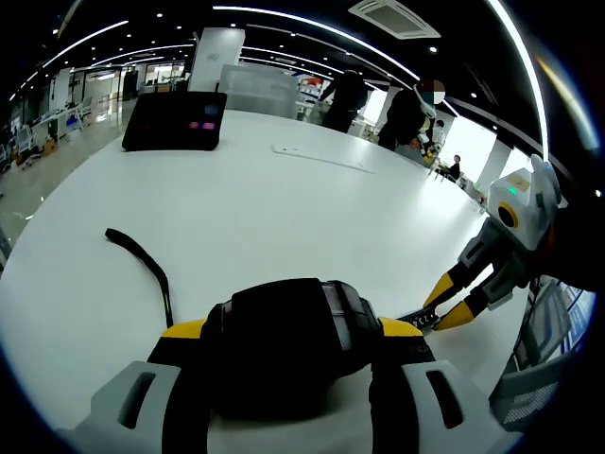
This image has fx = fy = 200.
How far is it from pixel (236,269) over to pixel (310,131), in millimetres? ~784 mm
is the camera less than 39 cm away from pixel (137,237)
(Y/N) Y
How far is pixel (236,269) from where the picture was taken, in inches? ~7.2 in
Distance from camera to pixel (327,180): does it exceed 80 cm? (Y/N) N
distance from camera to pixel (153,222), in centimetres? ~19.0 cm
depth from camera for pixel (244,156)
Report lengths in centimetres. ~39.0 cm
